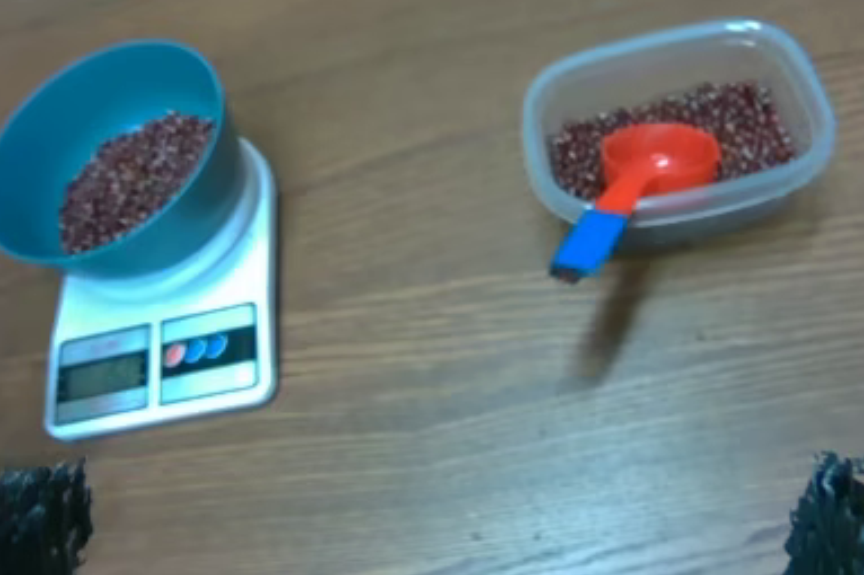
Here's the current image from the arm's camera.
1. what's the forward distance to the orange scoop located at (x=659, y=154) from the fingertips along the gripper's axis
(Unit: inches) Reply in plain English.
For the fingertips to be even with the orange scoop located at (x=659, y=154), the arm must advance 13.0 inches.
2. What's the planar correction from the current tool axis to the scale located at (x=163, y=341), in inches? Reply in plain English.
To center the scale located at (x=163, y=341) on the tool axis, the gripper moves 7.1 inches to the left and 7.1 inches down.
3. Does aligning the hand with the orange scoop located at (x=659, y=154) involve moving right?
Yes
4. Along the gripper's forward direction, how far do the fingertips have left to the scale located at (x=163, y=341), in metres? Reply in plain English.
Projected onto the approach axis, the distance from the fingertips to the scale located at (x=163, y=341) comes to 0.322 metres.
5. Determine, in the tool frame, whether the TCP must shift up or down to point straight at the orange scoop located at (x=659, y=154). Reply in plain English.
For pointing at the orange scoop located at (x=659, y=154), the required vertical shift in the gripper's frame is down.
